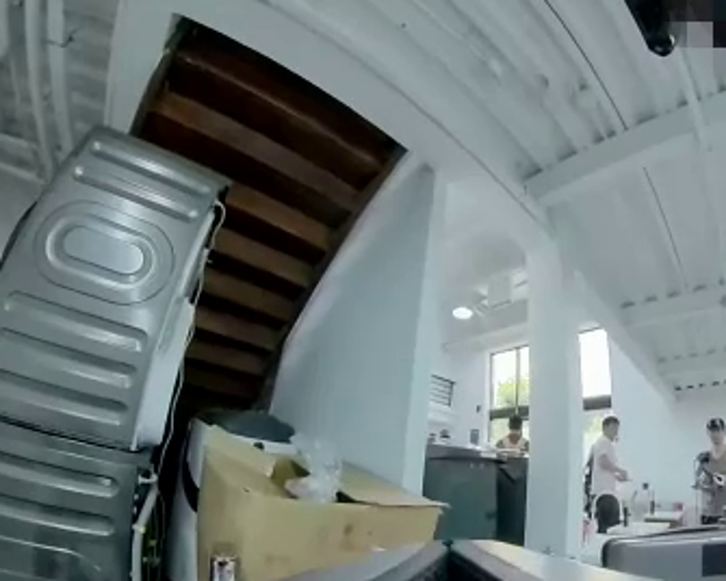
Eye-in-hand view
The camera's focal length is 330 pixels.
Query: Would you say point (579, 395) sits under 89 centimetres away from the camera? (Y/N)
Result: N
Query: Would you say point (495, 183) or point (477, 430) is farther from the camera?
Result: point (477, 430)
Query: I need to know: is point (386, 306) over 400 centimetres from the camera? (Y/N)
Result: N
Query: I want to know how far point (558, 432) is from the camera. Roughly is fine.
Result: 136 centimetres
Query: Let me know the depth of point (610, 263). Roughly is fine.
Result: 236 centimetres
